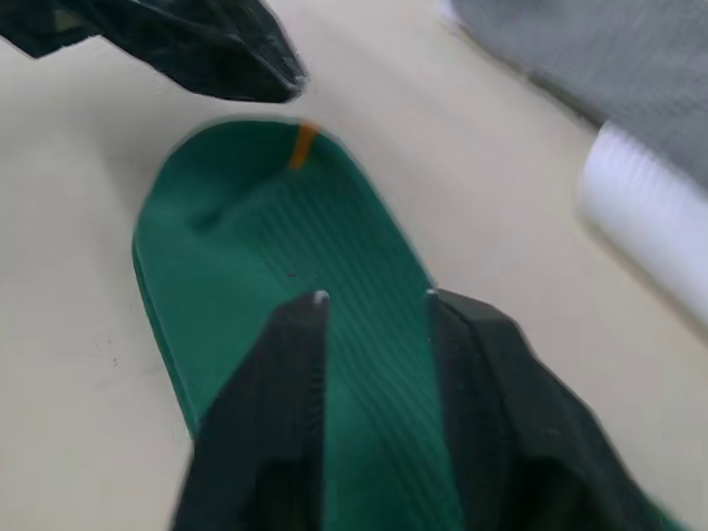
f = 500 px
Seen from the camera, the surface at [563, 205] lies at a depth of 17 centimetres.
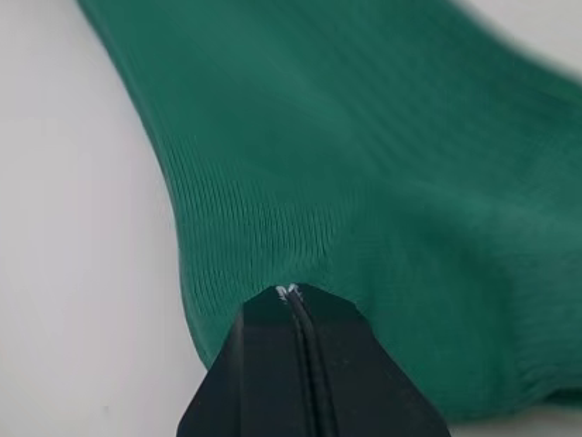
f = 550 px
Seen from the camera, the surface at [506, 127] lies at a depth of 13 centimetres.
